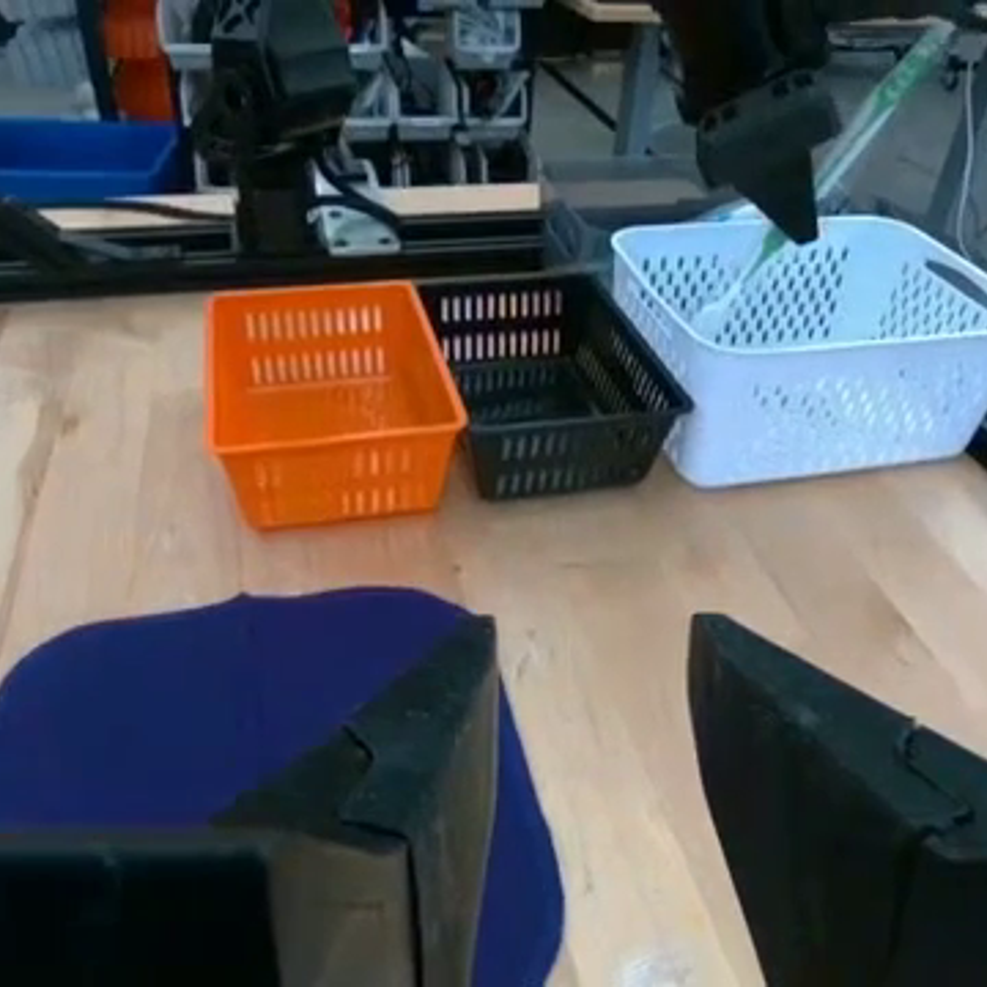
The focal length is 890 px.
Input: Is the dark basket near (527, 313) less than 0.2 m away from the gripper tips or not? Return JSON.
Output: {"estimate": false}
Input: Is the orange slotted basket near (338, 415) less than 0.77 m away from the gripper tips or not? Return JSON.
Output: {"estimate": true}
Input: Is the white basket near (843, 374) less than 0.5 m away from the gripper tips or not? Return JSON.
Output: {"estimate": true}
